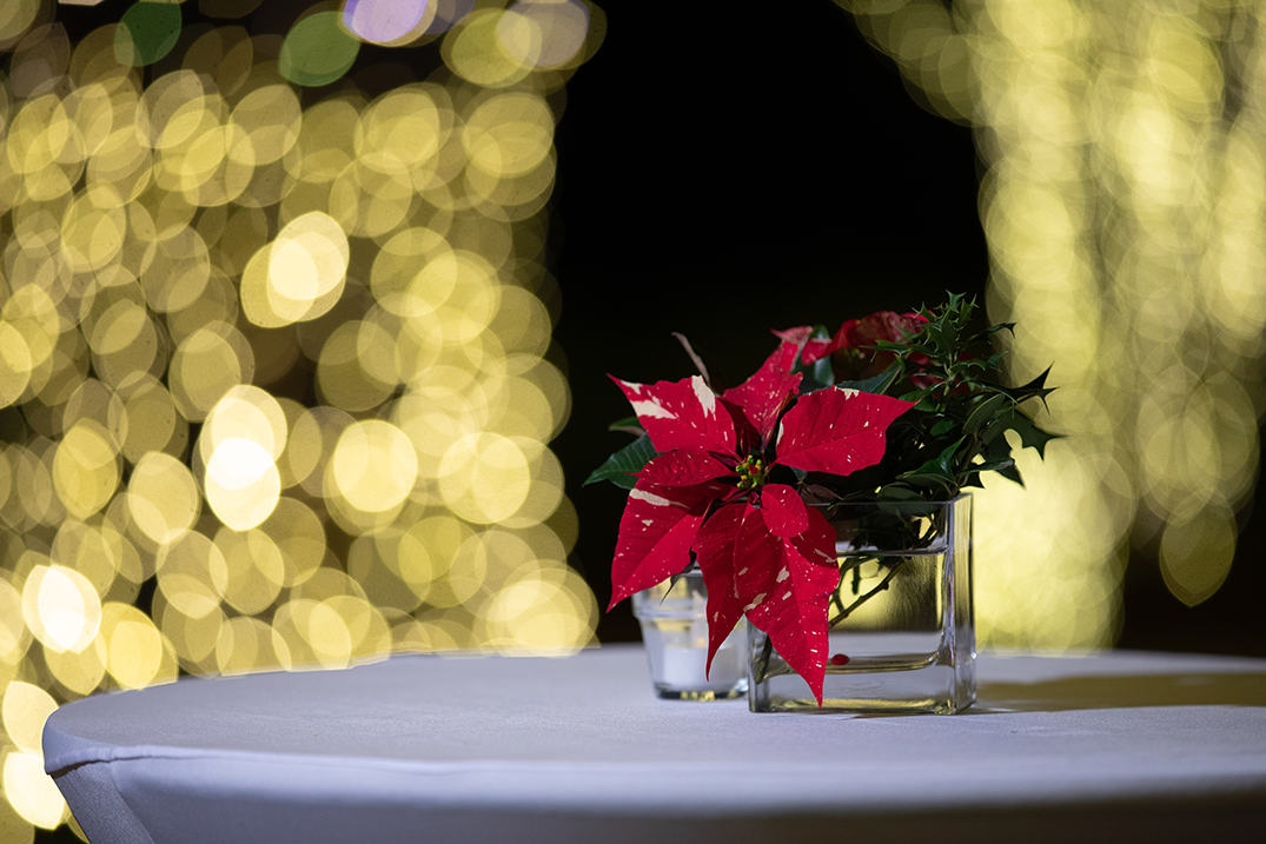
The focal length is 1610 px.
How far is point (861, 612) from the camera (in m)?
0.731
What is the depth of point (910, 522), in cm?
73.7
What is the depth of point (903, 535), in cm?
73.6
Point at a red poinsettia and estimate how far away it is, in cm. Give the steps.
Pixel: (742, 499)
Edges: (709, 665), (780, 334)
Size in pixels = √((780 - 709)² + (665 - 334)²) = 339 px
Actual size ≈ 14.9 cm
Distance from the camera = focal length · actual size / size in pixels = 1610 · 14.9 / 339 = 70.8 cm
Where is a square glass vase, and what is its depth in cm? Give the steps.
Pixel: (889, 617)
Edges: (823, 710), (969, 497)
Size in pixels = √((969 - 823)² + (710 - 497)²) = 258 px
Actual size ≈ 11.7 cm
Distance from the camera = focal length · actual size / size in pixels = 1610 · 11.7 / 258 = 73.0 cm
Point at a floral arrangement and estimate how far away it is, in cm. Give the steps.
Pixel: (807, 462)
Edges: (612, 572), (1000, 356)
Size in pixels = √((1000 - 612)² + (572 - 356)²) = 444 px
Actual size ≈ 19.9 cm
Distance from the camera = focal length · actual size / size in pixels = 1610 · 19.9 / 444 = 72.2 cm
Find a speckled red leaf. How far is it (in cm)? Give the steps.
Pixel: (790, 589)
Edges: (762, 510), (817, 703)
Size in pixels = √((817 - 762)² + (703 - 510)²) = 201 px
Actual size ≈ 8.7 cm
Distance from the camera = focal length · actual size / size in pixels = 1610 · 8.7 / 201 = 69.7 cm
